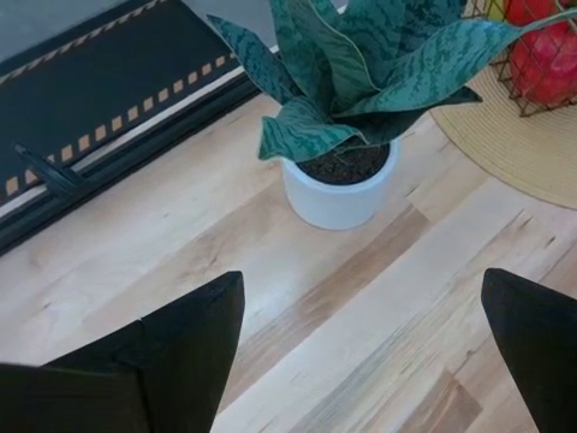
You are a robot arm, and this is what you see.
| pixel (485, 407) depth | 28.6 centimeters |
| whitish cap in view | no |
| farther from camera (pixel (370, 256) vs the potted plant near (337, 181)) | pixel (370, 256) |
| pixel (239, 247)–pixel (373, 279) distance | 12.2 centimeters |
